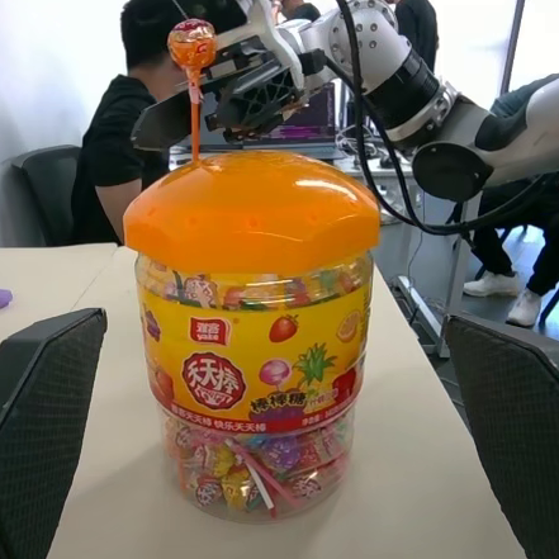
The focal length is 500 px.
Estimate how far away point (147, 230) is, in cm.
22.0
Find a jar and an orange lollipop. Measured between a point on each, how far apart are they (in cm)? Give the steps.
Jar: at (254, 242), depth ≈ 20.1 cm
Orange lollipop: at (192, 42), depth ≈ 23.6 cm
Gap across the image ≈ 10.3 cm
Depth gap = 23.6 - 20.1 = 3.5 cm
Total distance = √(gap across the image² + depth gap²) = √(10.3² + 3.5²) = 10.9 cm
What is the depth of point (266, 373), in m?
0.226
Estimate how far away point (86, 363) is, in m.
0.090
